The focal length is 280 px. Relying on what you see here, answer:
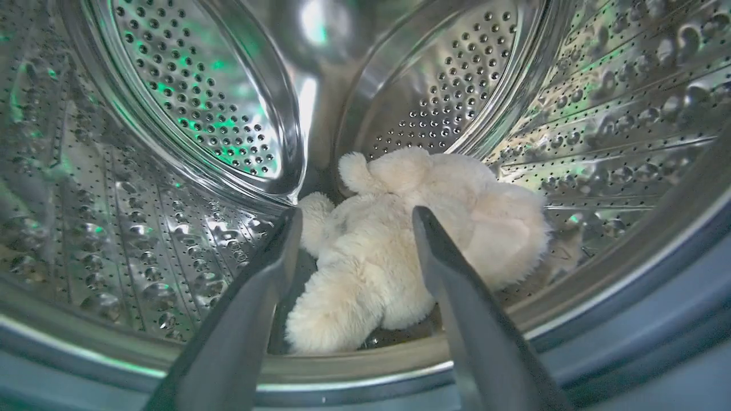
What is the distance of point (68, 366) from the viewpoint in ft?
0.367

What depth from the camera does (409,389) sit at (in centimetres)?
13.5

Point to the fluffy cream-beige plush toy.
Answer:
[371, 257]

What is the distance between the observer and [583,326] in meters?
0.113

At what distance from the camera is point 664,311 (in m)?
0.096

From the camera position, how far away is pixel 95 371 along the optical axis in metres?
0.117

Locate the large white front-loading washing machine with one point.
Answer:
(188, 115)

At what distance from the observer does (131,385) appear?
123 mm

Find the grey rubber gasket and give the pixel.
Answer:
(628,342)
